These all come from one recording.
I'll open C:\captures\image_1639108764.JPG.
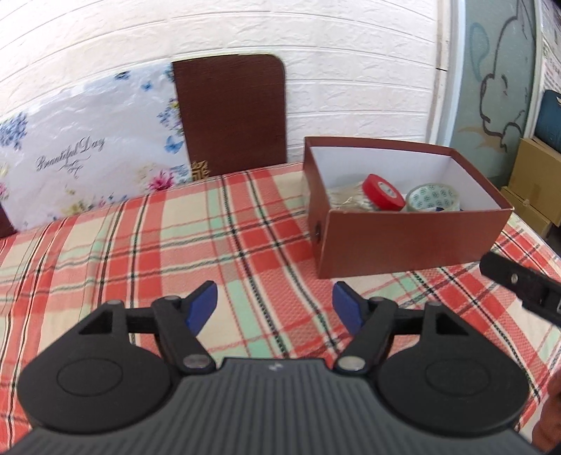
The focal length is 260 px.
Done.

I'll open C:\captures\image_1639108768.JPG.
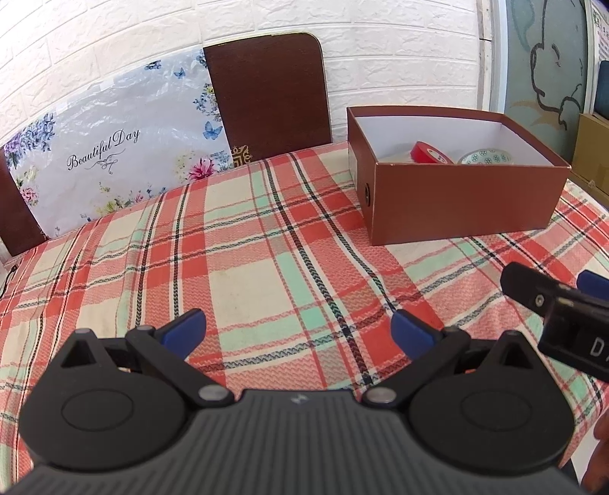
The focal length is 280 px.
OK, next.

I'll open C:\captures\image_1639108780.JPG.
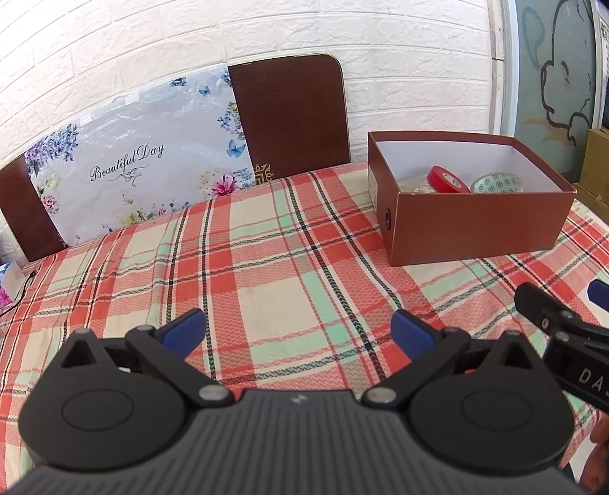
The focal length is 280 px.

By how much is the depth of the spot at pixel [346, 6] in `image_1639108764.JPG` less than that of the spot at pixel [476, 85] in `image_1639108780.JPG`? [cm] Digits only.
15.2
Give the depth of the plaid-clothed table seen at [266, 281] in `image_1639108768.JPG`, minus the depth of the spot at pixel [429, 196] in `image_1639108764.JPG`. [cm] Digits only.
-7.1
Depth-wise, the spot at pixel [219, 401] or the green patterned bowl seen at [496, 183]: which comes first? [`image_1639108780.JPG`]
spot at pixel [219, 401]
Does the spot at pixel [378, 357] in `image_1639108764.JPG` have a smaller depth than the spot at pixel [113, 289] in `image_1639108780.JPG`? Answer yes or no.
Yes.
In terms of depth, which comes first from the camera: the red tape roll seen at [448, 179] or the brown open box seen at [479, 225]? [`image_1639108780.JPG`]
brown open box
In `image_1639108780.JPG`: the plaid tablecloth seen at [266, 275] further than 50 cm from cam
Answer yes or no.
No.
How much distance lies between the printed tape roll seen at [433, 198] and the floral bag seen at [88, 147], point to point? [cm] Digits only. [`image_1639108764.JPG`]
60.8
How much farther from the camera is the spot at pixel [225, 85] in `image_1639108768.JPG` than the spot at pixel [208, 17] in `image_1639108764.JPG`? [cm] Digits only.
8.1
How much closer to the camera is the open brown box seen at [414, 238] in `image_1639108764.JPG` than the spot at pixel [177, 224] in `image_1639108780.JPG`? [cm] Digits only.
20.7
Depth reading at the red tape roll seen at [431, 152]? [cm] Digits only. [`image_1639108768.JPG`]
34.9
